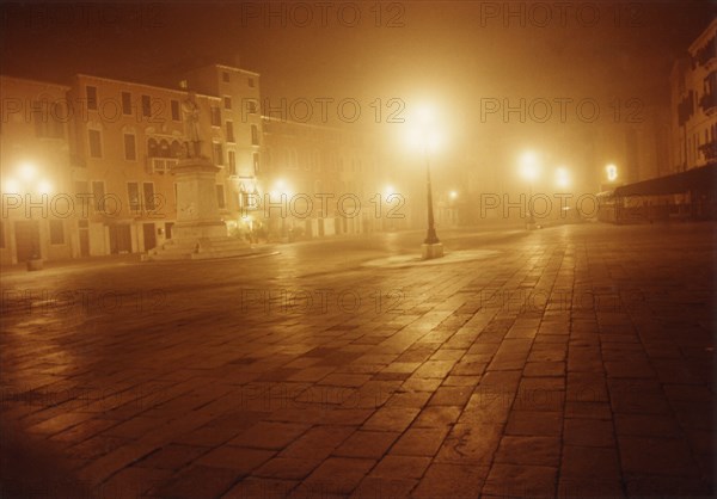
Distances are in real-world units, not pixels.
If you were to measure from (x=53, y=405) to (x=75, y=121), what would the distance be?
37.6 meters

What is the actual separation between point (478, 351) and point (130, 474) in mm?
3398

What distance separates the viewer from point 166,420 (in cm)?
398

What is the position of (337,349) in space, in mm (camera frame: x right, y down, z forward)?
(-216, 1030, 6012)

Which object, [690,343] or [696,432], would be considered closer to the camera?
[696,432]

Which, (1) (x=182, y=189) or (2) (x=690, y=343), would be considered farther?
(1) (x=182, y=189)

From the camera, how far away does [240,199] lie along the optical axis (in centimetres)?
4900

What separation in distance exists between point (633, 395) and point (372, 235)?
150ft

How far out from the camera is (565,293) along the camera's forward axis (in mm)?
9102

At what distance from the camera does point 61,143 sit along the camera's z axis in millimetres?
35906

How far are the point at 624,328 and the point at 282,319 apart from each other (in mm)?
4330

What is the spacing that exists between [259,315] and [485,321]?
3306 mm

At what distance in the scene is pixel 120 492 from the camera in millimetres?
2918

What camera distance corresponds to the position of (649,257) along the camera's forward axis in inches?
549

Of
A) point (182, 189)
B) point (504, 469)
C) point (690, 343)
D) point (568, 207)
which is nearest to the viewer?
point (504, 469)

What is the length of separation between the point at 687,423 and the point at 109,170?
1593 inches

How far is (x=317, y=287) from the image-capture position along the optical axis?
39.5 ft

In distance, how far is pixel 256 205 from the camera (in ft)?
166

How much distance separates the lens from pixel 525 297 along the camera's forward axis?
8.88 meters

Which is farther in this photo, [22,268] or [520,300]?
[22,268]

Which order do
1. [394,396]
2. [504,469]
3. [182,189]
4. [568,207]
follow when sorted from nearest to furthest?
[504,469]
[394,396]
[182,189]
[568,207]

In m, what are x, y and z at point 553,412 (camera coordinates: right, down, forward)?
(1.24, 1.04, 3.71)

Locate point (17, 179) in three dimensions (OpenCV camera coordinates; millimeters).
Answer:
(-19327, -3960, 33000)
